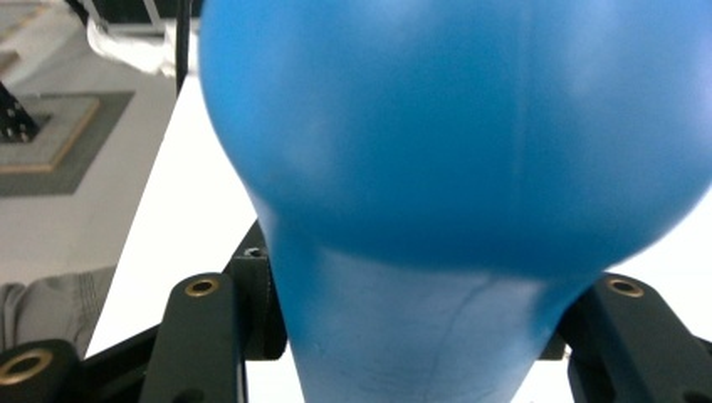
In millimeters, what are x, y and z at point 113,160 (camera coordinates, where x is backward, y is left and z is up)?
(-1247, 833, 140)

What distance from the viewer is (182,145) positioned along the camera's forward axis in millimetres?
275

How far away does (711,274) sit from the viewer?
0.20m

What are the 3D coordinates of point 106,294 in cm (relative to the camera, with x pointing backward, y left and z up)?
(-32.4, 22.2, -8.4)

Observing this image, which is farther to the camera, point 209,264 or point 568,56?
point 209,264

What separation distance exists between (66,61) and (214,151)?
202.9cm

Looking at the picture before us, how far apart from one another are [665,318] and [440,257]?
0.174 feet

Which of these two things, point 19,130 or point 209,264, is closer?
point 209,264

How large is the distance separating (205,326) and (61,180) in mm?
1457

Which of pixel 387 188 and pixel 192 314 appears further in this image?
pixel 192 314

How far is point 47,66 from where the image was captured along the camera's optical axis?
66.43 inches

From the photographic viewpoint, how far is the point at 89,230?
3.421 feet

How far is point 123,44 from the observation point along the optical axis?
1.67 metres

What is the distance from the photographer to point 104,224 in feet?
3.47

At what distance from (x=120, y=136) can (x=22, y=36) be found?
4.009ft

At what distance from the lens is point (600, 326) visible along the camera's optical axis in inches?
2.54

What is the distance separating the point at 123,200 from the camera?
44.17 inches

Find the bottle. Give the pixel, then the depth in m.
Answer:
(454,126), 0.037 m
